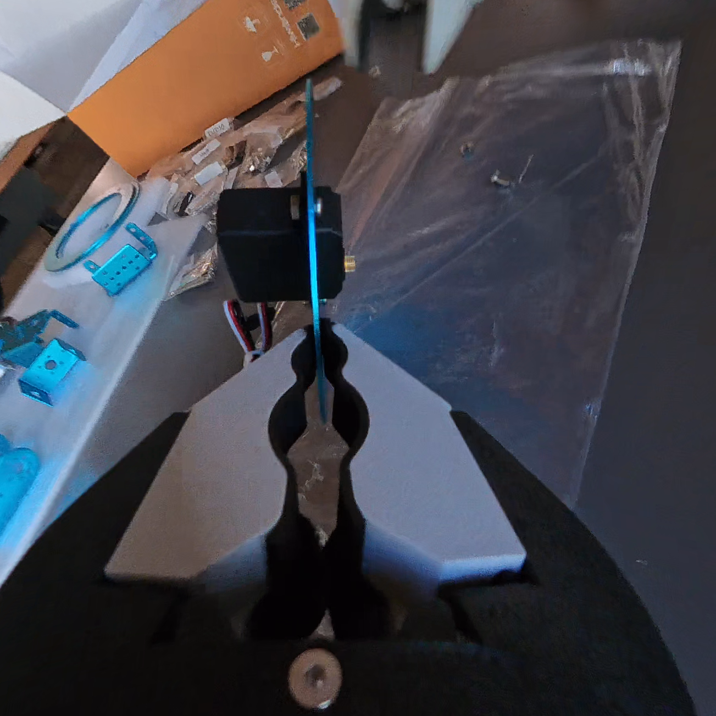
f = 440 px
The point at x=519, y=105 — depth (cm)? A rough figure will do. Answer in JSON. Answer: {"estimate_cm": 25}
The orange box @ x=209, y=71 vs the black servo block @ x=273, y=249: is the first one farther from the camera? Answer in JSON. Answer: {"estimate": true}
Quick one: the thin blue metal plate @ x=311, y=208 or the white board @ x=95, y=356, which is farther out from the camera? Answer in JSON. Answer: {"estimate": "white board"}
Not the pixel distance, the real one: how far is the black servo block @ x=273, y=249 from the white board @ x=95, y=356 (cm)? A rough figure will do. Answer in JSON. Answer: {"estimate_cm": 26}
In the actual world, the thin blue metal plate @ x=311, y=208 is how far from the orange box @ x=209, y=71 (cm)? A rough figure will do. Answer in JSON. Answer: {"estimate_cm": 37}
